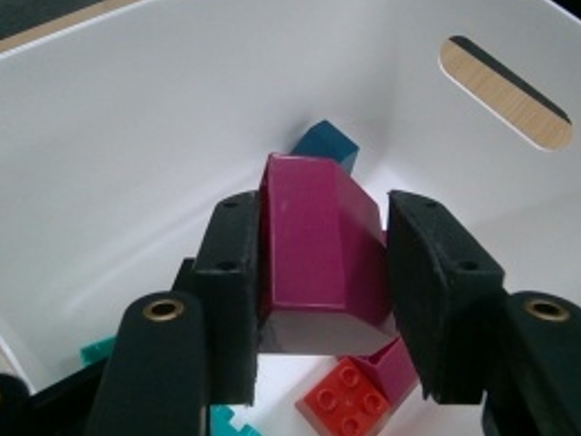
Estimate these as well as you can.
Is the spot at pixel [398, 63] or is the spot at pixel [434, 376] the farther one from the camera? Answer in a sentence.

The spot at pixel [398, 63] is more distant.

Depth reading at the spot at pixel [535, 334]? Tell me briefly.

Maybe 65 millimeters.

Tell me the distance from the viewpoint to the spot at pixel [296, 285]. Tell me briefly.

Roughly 87 millimeters.

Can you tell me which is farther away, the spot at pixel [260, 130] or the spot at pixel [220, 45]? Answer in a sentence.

The spot at pixel [260, 130] is further.

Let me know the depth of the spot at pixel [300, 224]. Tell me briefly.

Depth: 94 millimeters.

